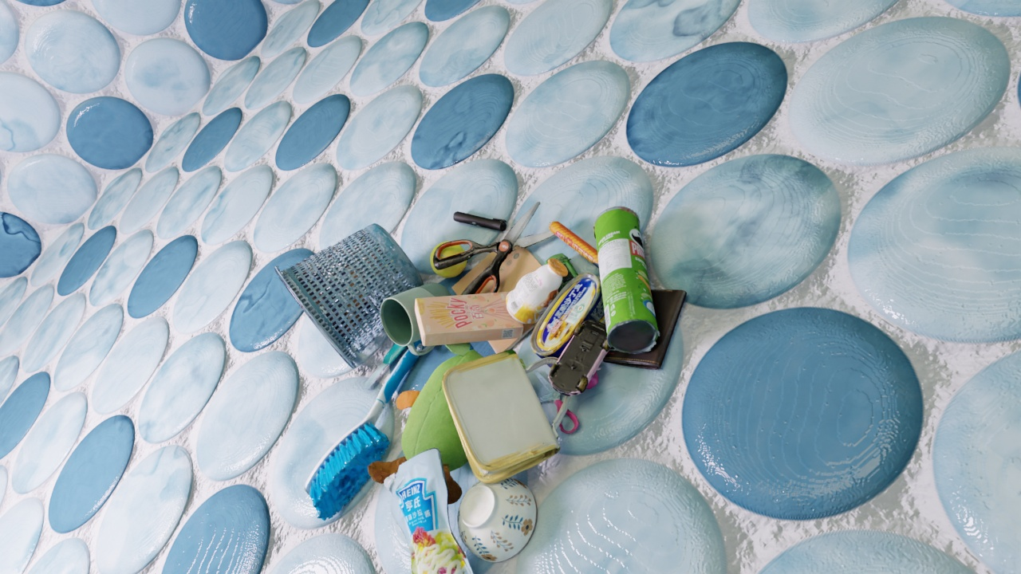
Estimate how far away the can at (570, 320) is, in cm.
108.1
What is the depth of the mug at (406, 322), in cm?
122.9
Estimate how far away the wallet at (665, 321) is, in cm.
102.6
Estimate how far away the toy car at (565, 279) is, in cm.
114.9
